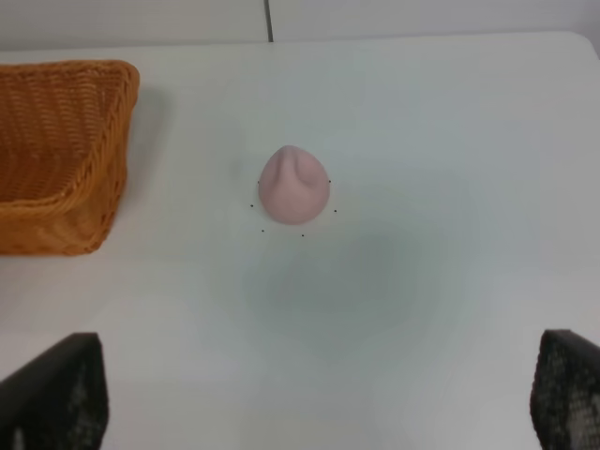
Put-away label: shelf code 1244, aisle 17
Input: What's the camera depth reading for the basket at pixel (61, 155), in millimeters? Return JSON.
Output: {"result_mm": 569}
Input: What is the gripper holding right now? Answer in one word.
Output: Nothing
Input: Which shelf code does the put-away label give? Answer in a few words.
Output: Shelf code 1244
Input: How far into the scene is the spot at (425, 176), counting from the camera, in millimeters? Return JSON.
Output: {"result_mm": 529}
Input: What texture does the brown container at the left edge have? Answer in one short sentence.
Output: It has a woven, wicker-like texture.
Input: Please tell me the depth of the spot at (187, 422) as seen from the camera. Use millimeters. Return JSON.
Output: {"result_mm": 385}
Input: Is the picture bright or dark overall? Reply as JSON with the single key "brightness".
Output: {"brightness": "bright"}
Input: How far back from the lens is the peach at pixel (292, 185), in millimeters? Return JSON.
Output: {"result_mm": 476}
